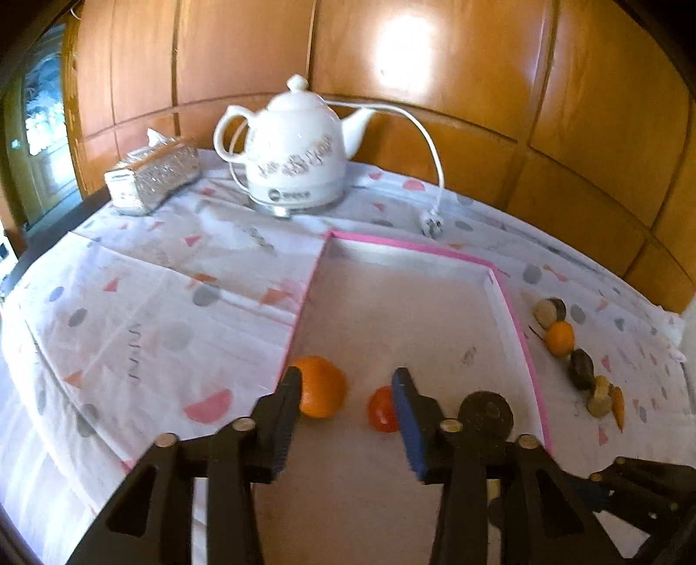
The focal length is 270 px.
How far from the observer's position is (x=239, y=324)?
0.710 feet

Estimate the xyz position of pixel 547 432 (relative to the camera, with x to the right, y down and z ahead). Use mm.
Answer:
(145, 93, 134)

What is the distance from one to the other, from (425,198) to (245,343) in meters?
0.359

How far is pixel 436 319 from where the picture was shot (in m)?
0.236

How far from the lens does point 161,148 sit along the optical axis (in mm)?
331

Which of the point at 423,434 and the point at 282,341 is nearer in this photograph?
the point at 423,434

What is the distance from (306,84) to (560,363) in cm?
46.6

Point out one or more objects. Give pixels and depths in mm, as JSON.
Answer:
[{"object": "red fruit", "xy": [380, 411], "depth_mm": 150}, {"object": "cloth", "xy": [144, 313], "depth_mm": 210}]

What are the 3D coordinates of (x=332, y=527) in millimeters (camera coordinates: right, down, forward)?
(-7, 131, 114)

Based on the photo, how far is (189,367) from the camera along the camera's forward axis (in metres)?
0.181

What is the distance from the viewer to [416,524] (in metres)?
0.117

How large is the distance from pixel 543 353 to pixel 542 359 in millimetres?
11

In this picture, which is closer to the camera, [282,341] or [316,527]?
[316,527]

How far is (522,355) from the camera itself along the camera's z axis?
0.186m

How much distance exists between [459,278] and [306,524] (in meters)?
0.272

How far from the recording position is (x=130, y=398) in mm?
150

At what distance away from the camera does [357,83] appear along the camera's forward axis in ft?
1.115

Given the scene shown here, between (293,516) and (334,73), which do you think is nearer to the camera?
(293,516)
